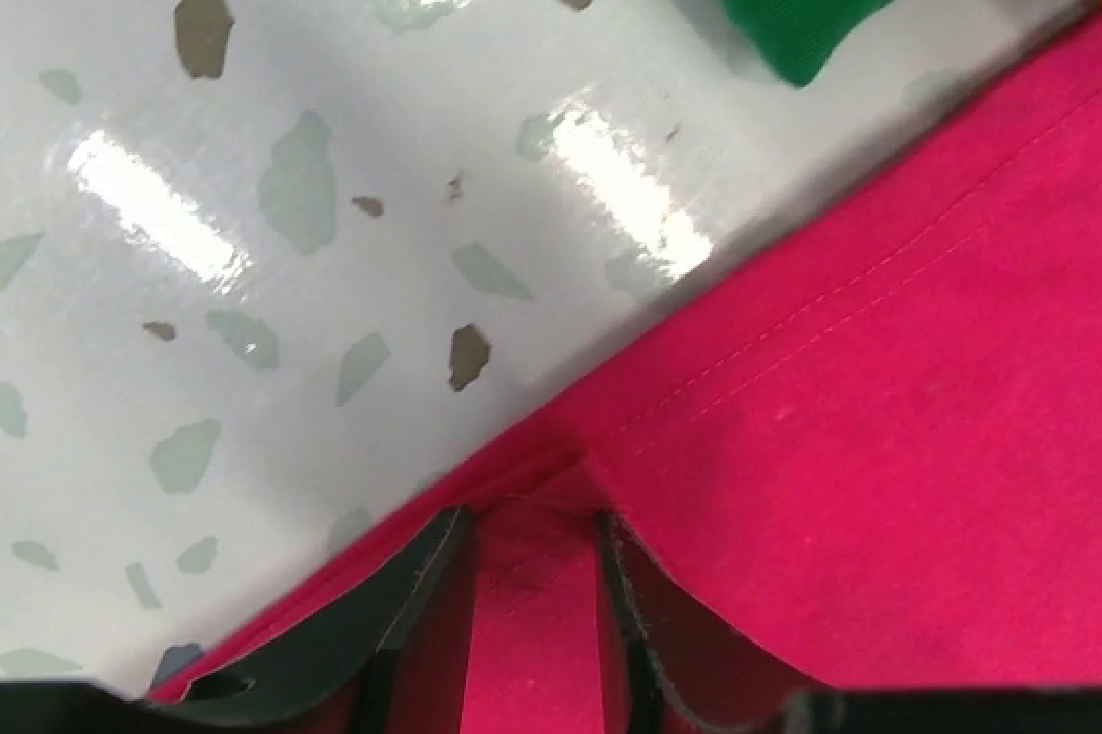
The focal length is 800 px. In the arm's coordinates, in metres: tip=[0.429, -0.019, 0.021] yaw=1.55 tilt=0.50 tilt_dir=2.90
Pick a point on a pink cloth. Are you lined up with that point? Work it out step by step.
Pink cloth: pixel (930, 432)
Going straight down, the gripper lands at: (530, 512)
Error right in the image ≈ 0.081 m
Error up in the image ≈ 0.014 m
Image right, in the arm's axes = (cos(yaw), sin(yaw)) = (cos(1.55), sin(1.55)) = (0.021, 1.000)
Image up, in the arm's axes = (-sin(yaw), cos(yaw)) = (-1.000, 0.021)
Move = error right * image right + error up * image up = 0.081 * (0.021, 1.000) + 0.014 * (-1.000, 0.021) = (-0.012, 0.081) m
New position = tip + move = (0.429, -0.019) + (-0.012, 0.081) = (0.417, 0.062) m
Distance to move = sqrt((-0.012)^2 + 0.081^2) = 0.082 m
Lined up (within 0.02 m)? 0.082 >= 0.02, so no
